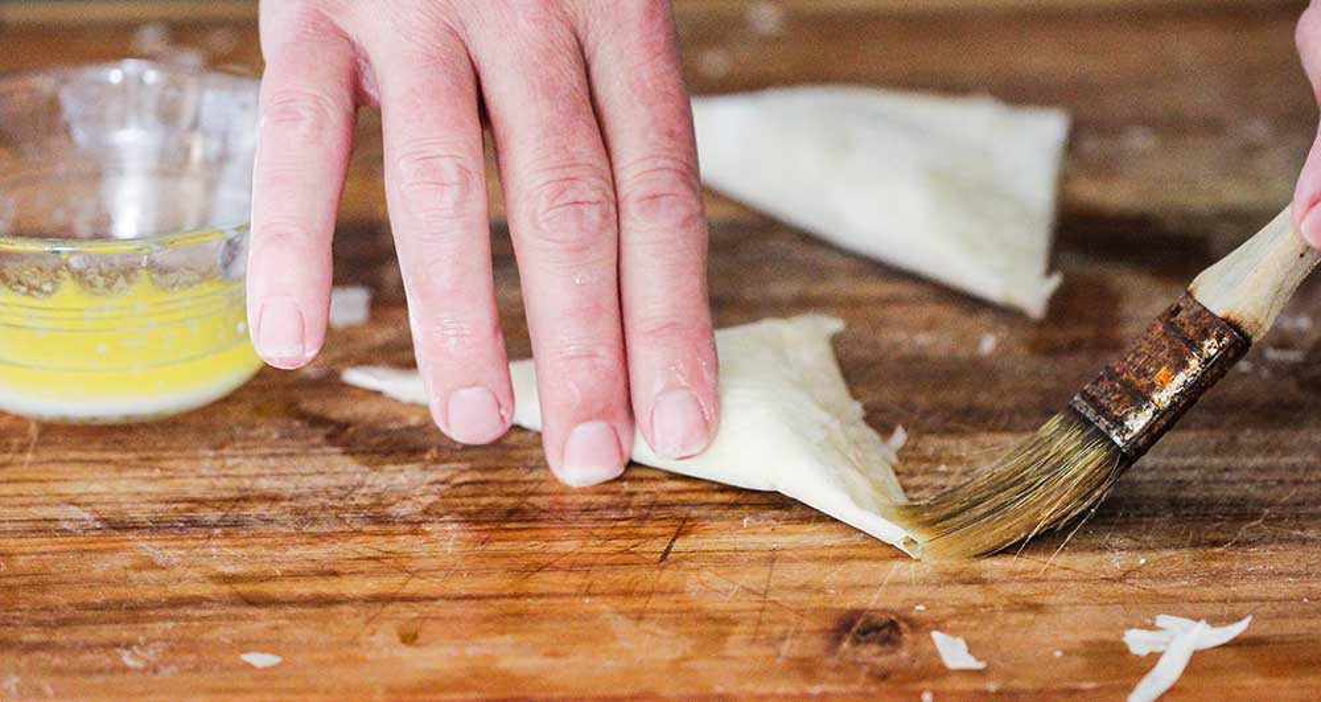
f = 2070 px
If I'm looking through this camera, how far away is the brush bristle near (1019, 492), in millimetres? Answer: Around 451 mm.
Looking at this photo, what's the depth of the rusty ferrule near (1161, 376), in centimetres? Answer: I'd say 44.1 cm.
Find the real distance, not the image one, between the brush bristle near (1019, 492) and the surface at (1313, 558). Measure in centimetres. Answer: Estimated: 6.5 cm.
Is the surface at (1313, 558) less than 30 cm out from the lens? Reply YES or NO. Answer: NO
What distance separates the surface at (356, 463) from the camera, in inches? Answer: The camera is 19.0 in from the surface at (356, 463).
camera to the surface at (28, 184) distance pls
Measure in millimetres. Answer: Estimated at 555 mm.
